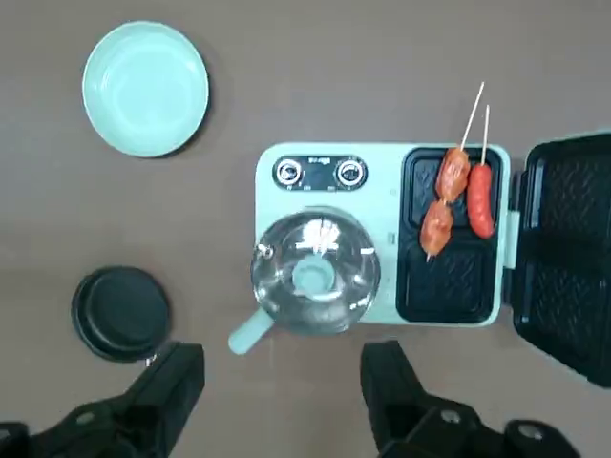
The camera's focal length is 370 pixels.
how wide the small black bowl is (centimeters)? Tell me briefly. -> Somewhere near 16.4 centimeters.
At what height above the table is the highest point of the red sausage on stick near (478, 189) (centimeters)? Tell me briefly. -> It reaches 7.4 centimeters.
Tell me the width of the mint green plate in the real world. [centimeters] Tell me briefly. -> Something like 19.4 centimeters.
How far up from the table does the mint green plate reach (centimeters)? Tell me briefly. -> It stands 2.2 centimeters high.
